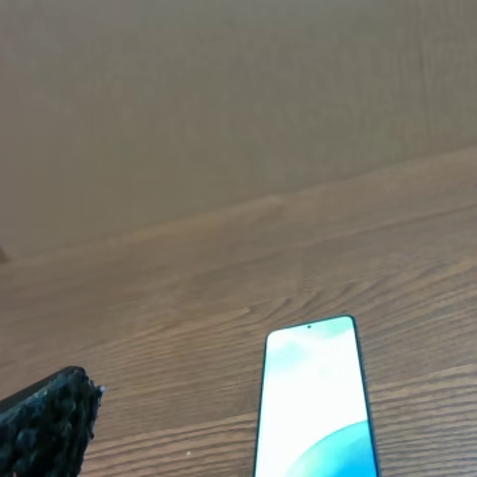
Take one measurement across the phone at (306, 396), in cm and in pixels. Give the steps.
True span ≈ 7.4 cm
Endpoints: (261, 396), (366, 396)
Span in pixels = 366 − 261 = 105 px
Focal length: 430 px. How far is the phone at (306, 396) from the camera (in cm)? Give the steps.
Distance from the camera = focal length × true span ÷ span in pixels = 430 × 7.4 ÷ 105 = 30.3 cm
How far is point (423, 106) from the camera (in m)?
0.576
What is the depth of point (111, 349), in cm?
41.2
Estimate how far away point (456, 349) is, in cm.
30.6
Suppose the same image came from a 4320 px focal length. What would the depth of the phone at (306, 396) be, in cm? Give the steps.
Distance from the camera = focal length × true span ÷ span in pixels = 4320 × 7.4 ÷ 105 = 304.5 cm
